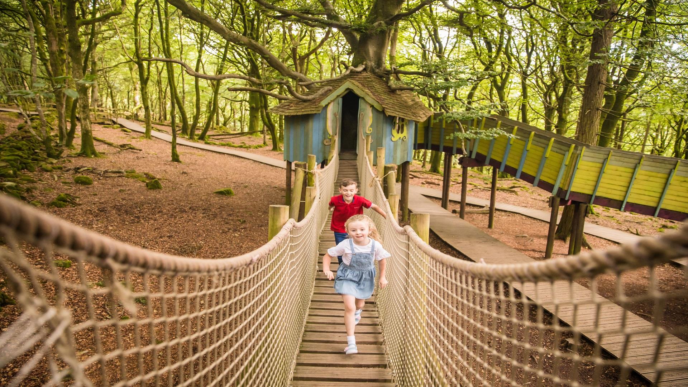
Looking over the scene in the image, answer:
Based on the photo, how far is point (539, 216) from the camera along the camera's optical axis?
41.8ft

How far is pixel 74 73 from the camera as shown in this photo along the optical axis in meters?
10.0

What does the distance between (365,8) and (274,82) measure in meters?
8.85

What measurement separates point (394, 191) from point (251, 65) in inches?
517

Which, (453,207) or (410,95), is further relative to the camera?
(453,207)

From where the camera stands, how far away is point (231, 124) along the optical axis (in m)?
43.5

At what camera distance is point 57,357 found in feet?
12.8

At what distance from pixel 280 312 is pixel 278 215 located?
69 cm

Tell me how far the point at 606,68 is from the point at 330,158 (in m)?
6.03

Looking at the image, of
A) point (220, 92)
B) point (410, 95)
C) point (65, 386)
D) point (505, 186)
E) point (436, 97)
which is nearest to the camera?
point (65, 386)

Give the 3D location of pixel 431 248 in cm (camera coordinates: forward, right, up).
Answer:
(240, 53, -33)

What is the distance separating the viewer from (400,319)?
126 inches

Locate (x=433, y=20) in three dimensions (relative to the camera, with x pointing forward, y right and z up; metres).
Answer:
(12.33, 2.78, 5.41)

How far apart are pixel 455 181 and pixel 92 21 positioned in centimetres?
1481

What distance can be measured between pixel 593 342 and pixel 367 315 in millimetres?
3206

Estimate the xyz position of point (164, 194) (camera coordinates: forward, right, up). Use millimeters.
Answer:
(9695, -4410, -31)

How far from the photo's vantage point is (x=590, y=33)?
28.1ft

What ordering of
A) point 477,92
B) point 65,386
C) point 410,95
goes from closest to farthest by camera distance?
point 65,386 < point 410,95 < point 477,92

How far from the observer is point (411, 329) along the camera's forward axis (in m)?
3.00

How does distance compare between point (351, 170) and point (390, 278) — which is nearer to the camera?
point (390, 278)

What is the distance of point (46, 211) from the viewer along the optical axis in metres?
6.82

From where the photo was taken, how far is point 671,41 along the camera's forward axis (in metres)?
6.93

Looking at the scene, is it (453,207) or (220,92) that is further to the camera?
(220,92)
